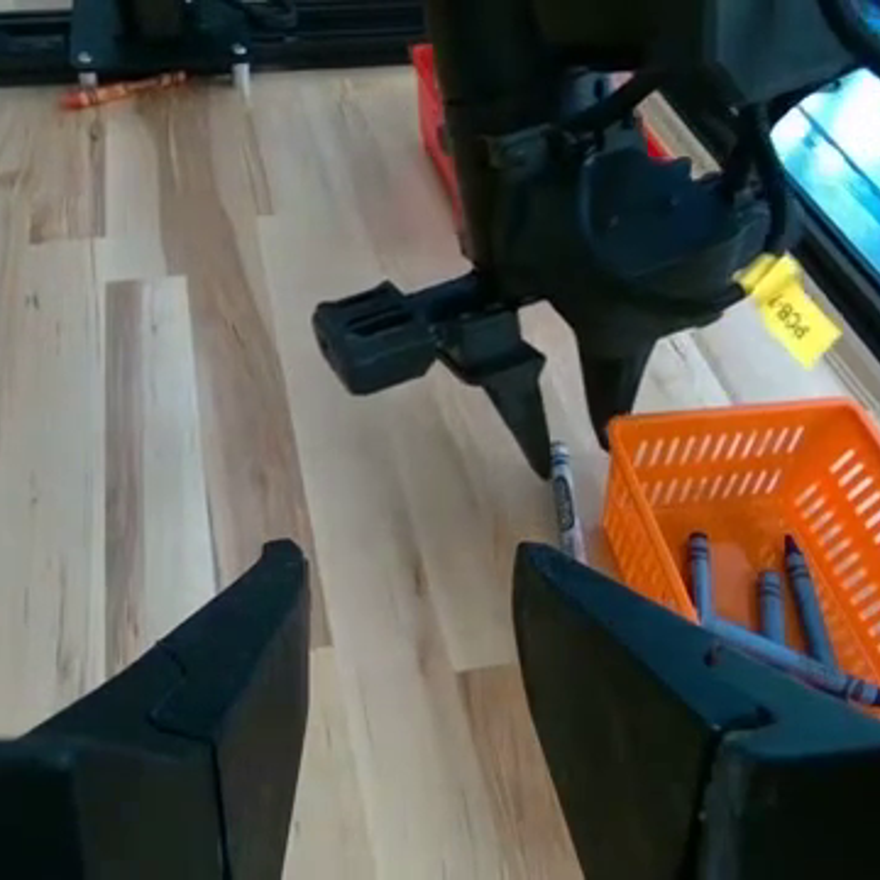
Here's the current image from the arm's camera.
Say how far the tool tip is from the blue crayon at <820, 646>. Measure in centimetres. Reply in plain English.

Distance from the claw tips to the blue crayon at <820, 646> is estimated at 27.2 cm.

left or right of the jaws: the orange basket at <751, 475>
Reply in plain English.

The orange basket at <751, 475> lies to the gripper's right.

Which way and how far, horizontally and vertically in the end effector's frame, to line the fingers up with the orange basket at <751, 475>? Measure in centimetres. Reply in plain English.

The sideways and vertical offset from the gripper's axis to the orange basket at <751, 475> is 16.4 cm to the right and 8.1 cm down.

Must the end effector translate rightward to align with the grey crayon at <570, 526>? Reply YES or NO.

YES

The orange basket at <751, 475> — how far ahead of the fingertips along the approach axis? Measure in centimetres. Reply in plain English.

Counting only the direction the gripper points, the orange basket at <751, 475> is ahead of the jaw tips by 22.2 cm.

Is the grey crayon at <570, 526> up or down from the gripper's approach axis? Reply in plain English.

In gripper coordinates, the vertical direction toward the grey crayon at <570, 526> is down.

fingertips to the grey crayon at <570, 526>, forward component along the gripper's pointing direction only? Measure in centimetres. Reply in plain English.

In the pointing direction, the distance still to close between the jaws and the grey crayon at <570, 526> is 21.6 cm.

